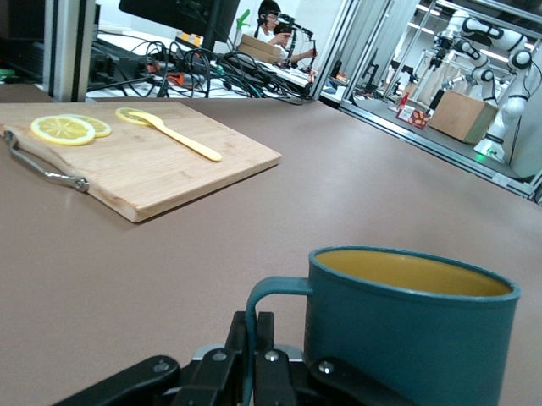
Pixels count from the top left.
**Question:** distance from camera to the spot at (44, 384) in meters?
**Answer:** 0.165 m.

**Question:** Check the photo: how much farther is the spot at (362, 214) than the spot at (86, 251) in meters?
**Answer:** 0.267 m.

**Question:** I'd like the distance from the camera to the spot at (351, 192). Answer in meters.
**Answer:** 0.590 m.

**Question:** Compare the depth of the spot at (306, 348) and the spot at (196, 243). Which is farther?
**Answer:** The spot at (196, 243).

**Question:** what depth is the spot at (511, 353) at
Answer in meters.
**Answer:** 0.333 m.

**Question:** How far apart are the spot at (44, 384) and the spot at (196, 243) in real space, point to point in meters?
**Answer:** 0.158 m.

